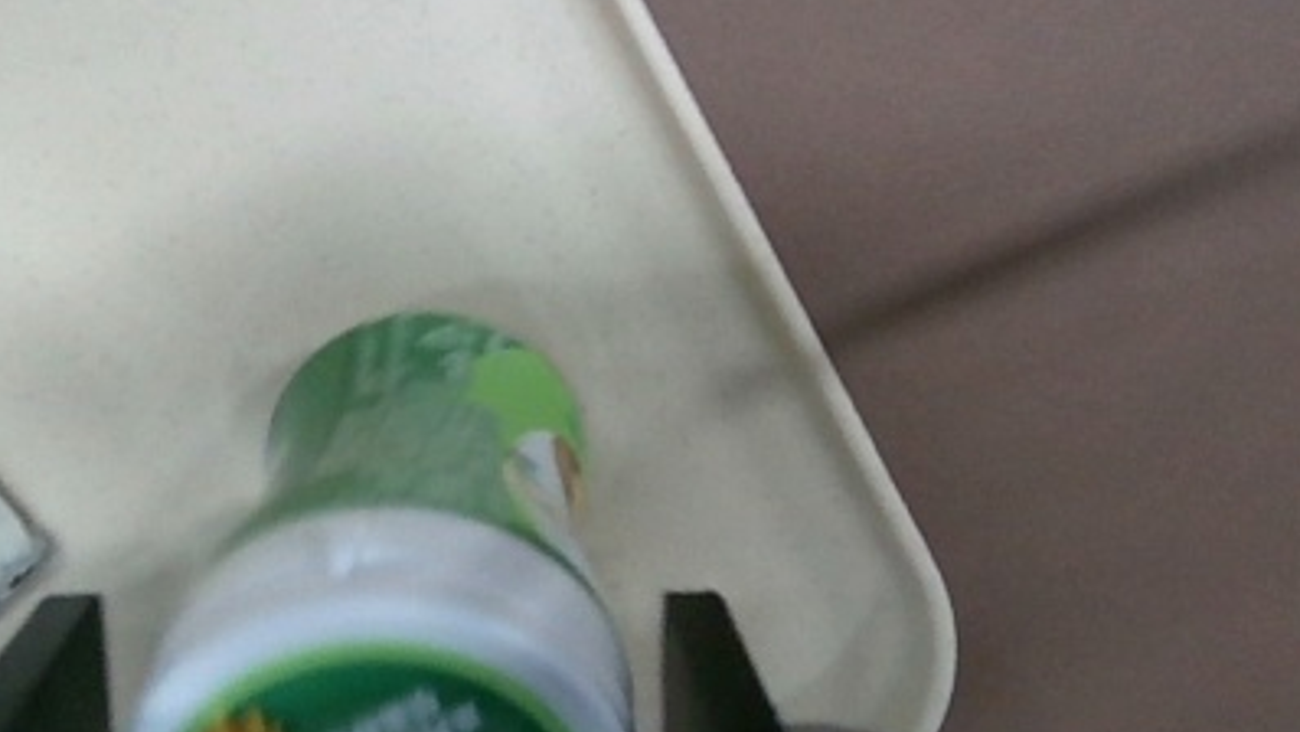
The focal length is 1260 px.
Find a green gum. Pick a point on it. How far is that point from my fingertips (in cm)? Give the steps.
Where the fingertips would meet: pixel (392, 630), depth ≈ 15.5 cm
Green gum: pixel (390, 668), depth ≈ 12.1 cm
Ahead = object depth - fingertip depth = 12.1 - 15.5 = -3.4 cm
Right of the fingertips ≈ 0.2 cm
Down from the fingertips ≈ -0.8 cm
Straight-line distance = √(ahead² + right² + down²) = √((-3.4)² + 0.2² + (-0.8)²) = 3.5 cm
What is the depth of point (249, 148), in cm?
20.2
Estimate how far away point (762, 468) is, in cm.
20.5
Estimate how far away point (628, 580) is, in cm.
21.0
